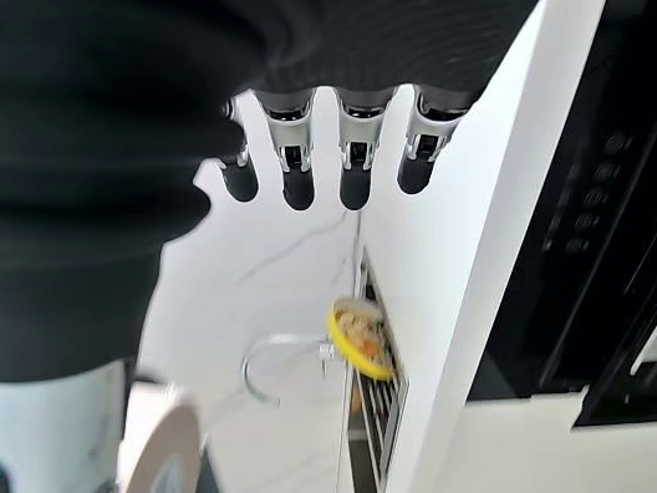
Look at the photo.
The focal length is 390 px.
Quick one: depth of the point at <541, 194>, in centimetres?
The depth is 34.8 centimetres.

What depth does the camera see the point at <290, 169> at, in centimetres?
It's roughly 16.4 centimetres from the lens.

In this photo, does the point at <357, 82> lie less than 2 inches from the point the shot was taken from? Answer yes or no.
no

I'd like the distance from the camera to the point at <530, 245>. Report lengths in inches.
Somewhere near 14.7 inches.

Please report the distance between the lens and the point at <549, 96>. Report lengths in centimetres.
I'd estimate 30.3 centimetres.

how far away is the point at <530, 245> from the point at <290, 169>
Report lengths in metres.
Just about 0.296 metres.

